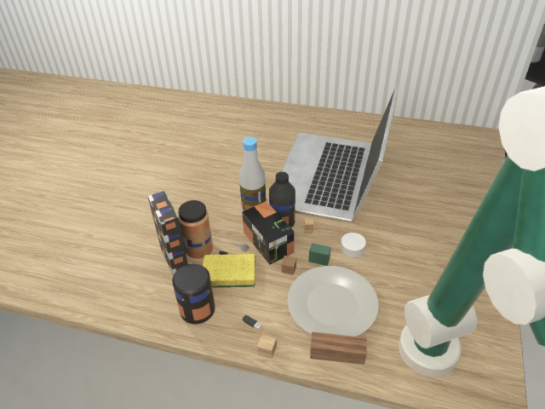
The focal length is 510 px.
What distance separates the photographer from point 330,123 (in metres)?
1.556

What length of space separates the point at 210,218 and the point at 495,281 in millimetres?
782

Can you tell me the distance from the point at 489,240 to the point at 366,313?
16.21 inches

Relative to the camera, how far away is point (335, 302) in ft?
3.507

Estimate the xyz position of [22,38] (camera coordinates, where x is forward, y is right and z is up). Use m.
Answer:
(1.760, -0.872, 0.578)

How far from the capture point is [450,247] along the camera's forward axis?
1.180 metres

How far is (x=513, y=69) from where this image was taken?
138.9 centimetres

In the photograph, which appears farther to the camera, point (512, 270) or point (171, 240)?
point (171, 240)

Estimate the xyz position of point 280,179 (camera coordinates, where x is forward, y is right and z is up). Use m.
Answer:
(1.145, 0.018, 0.056)

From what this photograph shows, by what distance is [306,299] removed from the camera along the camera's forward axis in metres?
1.075

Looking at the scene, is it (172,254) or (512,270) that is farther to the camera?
(172,254)

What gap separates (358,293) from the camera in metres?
1.081

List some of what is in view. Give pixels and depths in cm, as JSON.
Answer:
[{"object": "sponge", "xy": [231, 270], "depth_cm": 111.0}, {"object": "block", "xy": [319, 254], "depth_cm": 112.9}, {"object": "bottle", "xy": [251, 176], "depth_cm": 114.7}, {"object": "can", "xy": [193, 293], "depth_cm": 96.9}]

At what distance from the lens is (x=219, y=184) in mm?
1361

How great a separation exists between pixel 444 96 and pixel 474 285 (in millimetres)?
876

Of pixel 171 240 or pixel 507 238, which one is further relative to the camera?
pixel 171 240

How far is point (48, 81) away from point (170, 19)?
554 mm

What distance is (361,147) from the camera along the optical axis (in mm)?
1443
